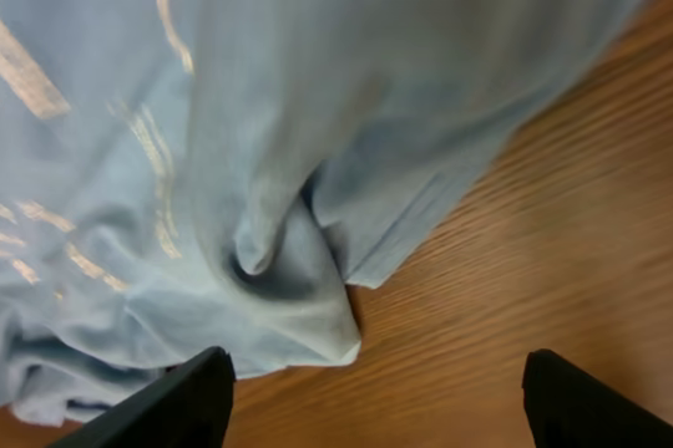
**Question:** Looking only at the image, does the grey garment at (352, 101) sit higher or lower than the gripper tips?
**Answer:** Higher

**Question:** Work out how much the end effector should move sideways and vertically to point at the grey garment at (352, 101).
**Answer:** Left 1.1 centimetres; up 4.7 centimetres

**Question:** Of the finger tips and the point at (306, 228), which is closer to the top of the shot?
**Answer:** The point at (306, 228)

